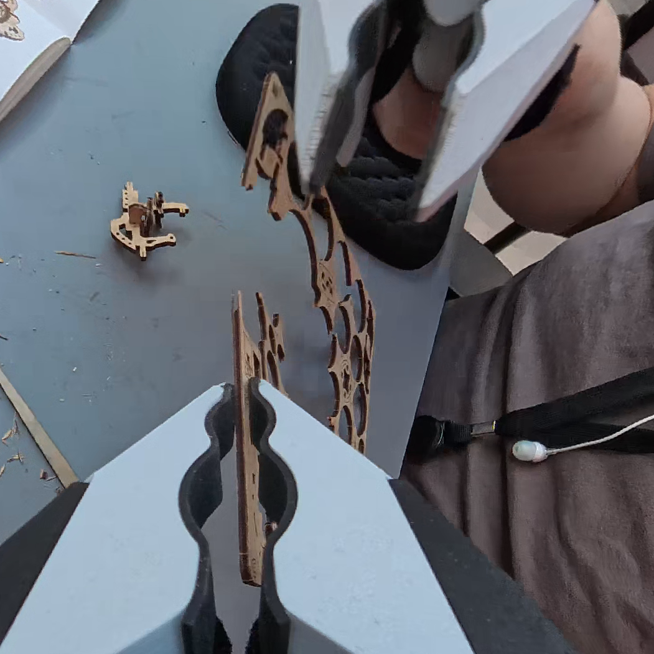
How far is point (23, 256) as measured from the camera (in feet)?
0.726

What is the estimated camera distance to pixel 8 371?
0.647ft

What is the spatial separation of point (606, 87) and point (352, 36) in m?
0.194

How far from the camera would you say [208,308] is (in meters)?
0.270

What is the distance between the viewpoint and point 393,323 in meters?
0.351

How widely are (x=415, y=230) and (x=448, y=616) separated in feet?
1.042

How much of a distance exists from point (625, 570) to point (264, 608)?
25.8 cm

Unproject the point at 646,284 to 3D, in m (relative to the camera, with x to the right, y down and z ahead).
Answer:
(0.176, -0.018, 0.331)

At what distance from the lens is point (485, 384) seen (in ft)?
1.176

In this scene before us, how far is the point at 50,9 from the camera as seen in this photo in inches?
10.85

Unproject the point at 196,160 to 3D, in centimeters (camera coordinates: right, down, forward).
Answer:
(-7.8, -9.1, 30.2)

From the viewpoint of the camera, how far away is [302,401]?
283 mm

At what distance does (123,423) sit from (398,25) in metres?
0.185

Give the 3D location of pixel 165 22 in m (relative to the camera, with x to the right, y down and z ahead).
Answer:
(-0.100, -0.174, 0.327)

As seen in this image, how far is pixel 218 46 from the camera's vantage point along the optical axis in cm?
34.6

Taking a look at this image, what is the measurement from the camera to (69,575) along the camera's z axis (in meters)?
0.065
